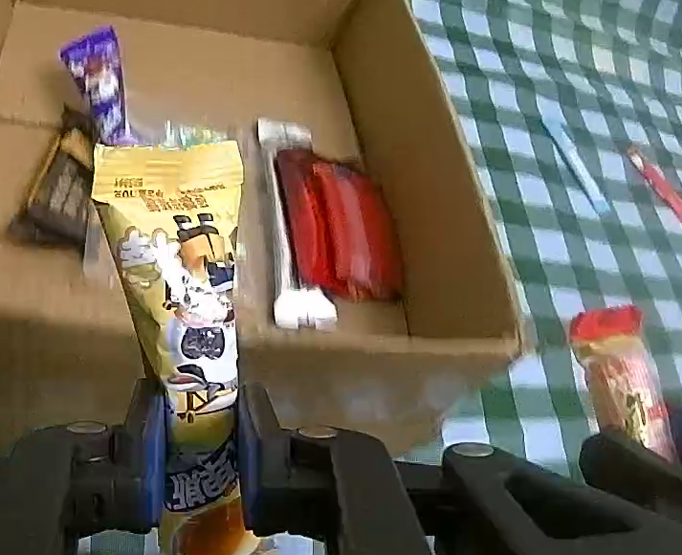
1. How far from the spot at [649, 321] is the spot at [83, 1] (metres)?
0.526 m
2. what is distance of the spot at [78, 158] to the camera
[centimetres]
39.2 cm
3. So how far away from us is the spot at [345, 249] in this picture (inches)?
16.6 in
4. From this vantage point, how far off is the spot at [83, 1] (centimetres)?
48.5 cm
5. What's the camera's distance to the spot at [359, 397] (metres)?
0.335 m
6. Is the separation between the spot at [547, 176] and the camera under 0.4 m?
Nope
